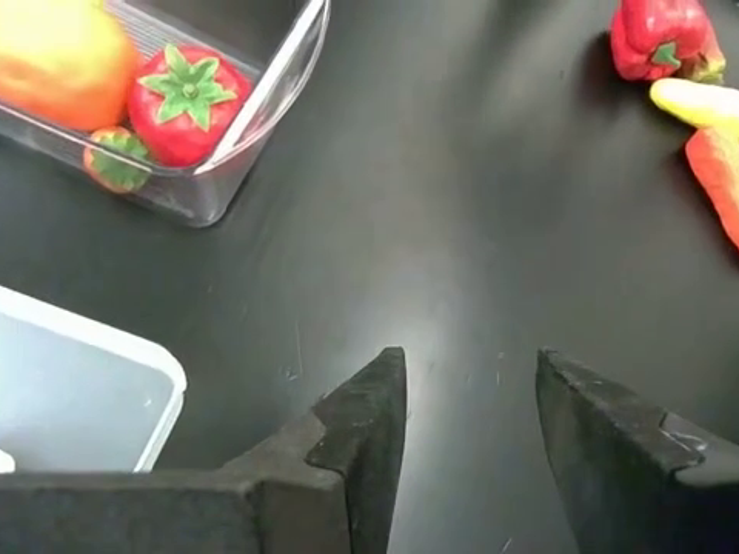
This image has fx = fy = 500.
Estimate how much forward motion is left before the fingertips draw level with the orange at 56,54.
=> ~174 mm.
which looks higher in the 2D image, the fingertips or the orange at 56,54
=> The orange at 56,54.
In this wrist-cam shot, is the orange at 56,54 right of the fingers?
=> No.
